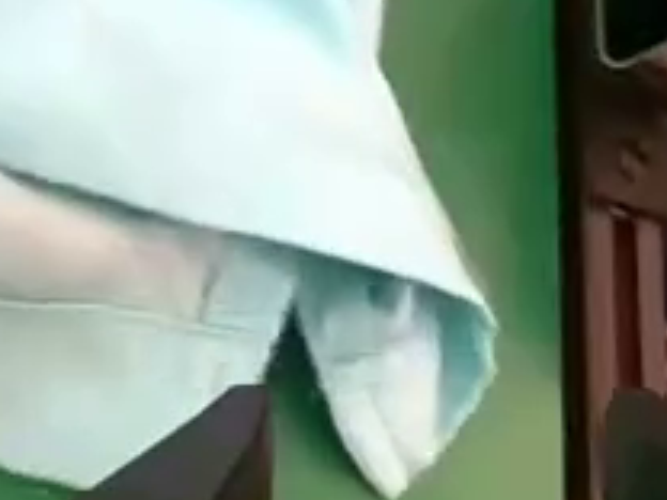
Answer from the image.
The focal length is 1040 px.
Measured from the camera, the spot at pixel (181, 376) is 0.140 metres away.
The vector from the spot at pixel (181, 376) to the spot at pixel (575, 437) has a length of 0.078 metres.
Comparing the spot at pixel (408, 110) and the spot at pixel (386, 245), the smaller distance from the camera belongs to the spot at pixel (386, 245).
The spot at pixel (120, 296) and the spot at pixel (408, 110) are 0.069 metres apart.
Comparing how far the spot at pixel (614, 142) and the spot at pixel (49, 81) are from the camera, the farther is the spot at pixel (614, 142).
